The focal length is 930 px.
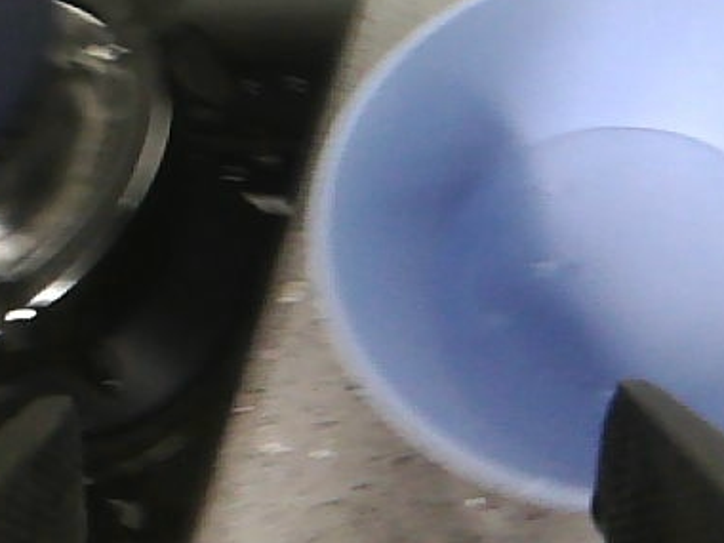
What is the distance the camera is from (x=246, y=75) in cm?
36.2

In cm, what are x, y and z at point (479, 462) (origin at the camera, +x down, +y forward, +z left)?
(4.1, 20.6, -2.5)

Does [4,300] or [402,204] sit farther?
[4,300]

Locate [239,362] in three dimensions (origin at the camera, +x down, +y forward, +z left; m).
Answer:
(0.030, 0.308, 0.040)

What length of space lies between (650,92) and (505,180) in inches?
2.00

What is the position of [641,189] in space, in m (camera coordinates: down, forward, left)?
(-0.025, 0.284, -0.085)

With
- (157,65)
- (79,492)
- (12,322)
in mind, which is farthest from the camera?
(157,65)

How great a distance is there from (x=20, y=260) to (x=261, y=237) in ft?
0.292

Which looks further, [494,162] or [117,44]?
[117,44]

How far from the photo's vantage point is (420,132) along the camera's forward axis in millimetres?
275

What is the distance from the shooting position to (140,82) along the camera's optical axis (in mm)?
364

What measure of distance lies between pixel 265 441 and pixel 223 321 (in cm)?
4.4

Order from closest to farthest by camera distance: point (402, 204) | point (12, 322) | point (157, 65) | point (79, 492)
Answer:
1. point (79, 492)
2. point (402, 204)
3. point (12, 322)
4. point (157, 65)

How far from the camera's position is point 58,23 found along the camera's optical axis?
0.315 m

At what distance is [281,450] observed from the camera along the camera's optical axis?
0.296 m

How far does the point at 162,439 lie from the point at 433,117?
5.26 inches

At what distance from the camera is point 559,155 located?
293 mm

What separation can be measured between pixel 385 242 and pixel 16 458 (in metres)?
0.188

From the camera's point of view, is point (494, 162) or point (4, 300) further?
point (4, 300)

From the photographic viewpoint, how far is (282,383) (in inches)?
12.06

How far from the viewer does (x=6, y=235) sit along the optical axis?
0.340m

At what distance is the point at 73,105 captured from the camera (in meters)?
0.359

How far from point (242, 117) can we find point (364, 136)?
0.346 feet
